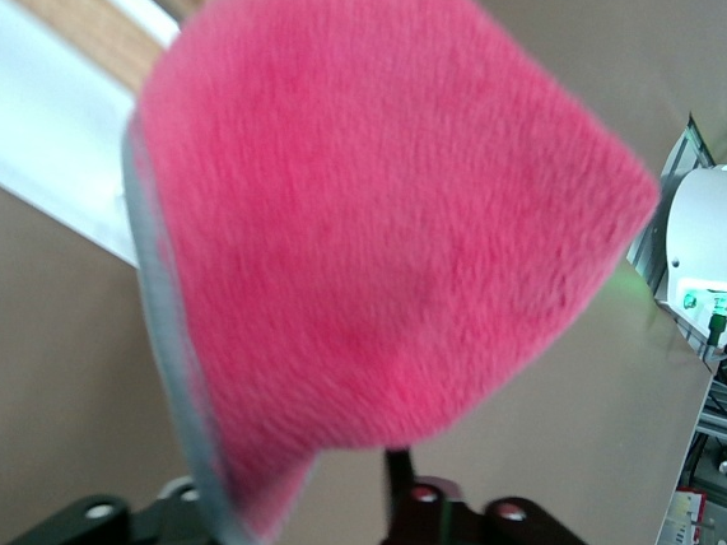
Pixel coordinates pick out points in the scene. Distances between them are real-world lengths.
distance from pixel (353, 346) to pixel (17, 511)? Tell me briefly.
Answer:
Close to 198 millimetres.
Say the depth of pixel (176, 262). Tell me briefly.
Answer:
Close to 112 millimetres.
What's the camera depth reading for pixel (27, 17)? Tell me briefly.
Answer:
Its depth is about 200 millimetres.
What's the front-to-back distance from pixel (353, 346) to pixel (569, 50), relative to the camera? Tell me briefly.
Answer:
The gap is 295 millimetres.
How far away from the viewer does pixel (172, 425) sit? Tell me briefly.
Answer:
Approximately 248 millimetres.
Which one is deeper in the image, pixel (376, 180) or pixel (17, 511)? Tell me briefly.
Answer:
Pixel (17, 511) lies farther out.
